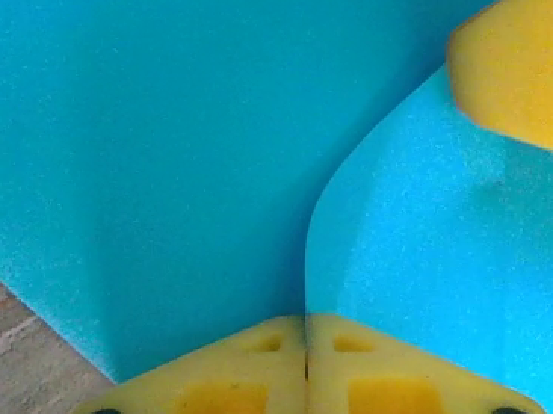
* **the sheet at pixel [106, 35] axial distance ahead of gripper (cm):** 1
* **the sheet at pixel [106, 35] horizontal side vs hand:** left
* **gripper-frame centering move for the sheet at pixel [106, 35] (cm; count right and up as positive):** [-3, 5]
